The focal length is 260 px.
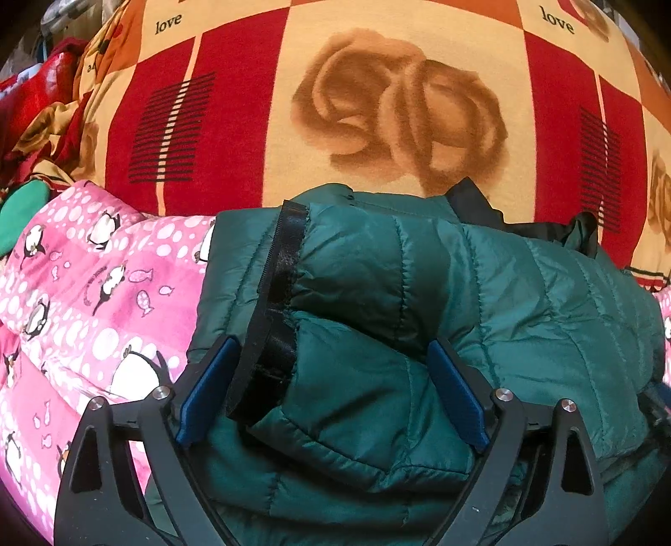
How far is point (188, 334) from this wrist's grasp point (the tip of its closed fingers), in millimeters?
91

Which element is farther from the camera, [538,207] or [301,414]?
[538,207]

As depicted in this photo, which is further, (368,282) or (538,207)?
(538,207)

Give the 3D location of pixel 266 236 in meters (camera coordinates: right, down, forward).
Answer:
(-0.036, -0.021, 0.136)

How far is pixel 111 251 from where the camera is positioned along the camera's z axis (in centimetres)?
20.0

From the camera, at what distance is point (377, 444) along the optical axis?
73 millimetres

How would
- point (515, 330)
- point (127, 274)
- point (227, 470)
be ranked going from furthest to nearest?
point (127, 274), point (515, 330), point (227, 470)

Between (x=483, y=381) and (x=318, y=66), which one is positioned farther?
(x=318, y=66)

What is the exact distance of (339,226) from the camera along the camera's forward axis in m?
0.107

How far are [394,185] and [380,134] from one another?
4.8 cm

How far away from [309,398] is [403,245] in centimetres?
7.3

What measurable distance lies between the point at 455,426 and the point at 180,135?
0.342m

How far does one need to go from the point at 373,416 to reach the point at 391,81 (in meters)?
0.247

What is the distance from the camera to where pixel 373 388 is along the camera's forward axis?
85 mm

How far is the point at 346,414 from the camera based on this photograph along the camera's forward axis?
0.252ft

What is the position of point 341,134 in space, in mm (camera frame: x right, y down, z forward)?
(8, -123, 203)

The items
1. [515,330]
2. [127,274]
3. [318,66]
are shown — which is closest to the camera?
[515,330]

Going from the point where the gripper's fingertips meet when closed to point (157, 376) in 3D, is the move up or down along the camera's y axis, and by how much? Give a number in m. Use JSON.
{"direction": "down", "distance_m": 0.024}

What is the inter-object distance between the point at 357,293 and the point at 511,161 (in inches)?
8.34

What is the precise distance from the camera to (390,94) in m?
0.185

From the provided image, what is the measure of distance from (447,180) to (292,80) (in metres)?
0.174

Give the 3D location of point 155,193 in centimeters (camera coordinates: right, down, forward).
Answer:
(-21.0, -9.7, 24.5)

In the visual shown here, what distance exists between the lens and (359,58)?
0.177m

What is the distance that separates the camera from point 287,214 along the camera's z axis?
0.354 ft

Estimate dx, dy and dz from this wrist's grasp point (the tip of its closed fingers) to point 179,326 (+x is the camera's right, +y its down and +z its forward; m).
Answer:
(-0.099, -0.001, 0.014)

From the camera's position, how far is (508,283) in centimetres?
11.3

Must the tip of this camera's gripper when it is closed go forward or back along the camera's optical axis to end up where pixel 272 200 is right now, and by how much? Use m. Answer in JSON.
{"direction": "forward", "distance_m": 0.097}
